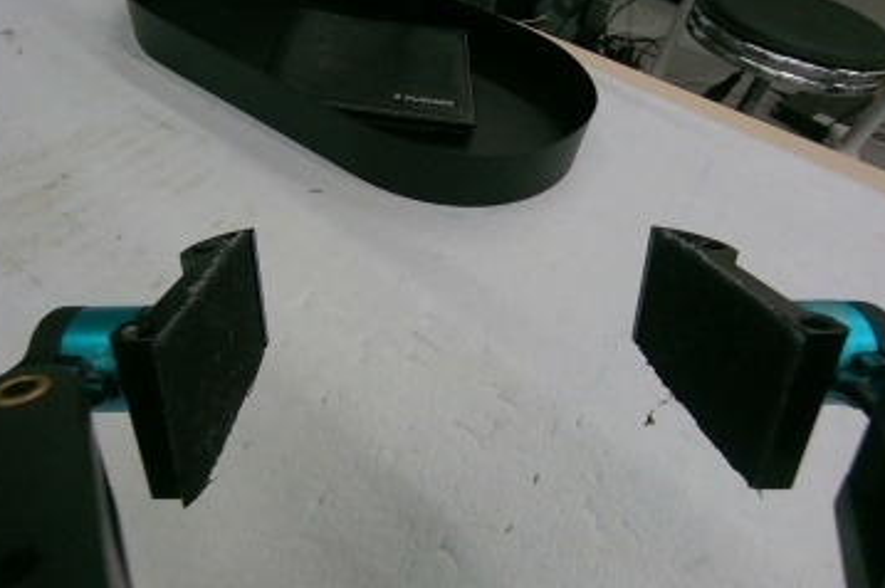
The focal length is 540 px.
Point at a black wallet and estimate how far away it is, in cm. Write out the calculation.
Position in the image: (384, 70)
Edge pixels: (275, 58), (471, 84)
Size in pixels = √((471 − 275)² + (84 − 58)²) = 198 px
Real size ≈ 10.9 cm
Distance from the camera = focal length × real size / size in pixels = 540 × 10.9 / 198 = 29.7 cm
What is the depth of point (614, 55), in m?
1.780
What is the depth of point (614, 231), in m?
0.256
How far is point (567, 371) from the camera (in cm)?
19.9
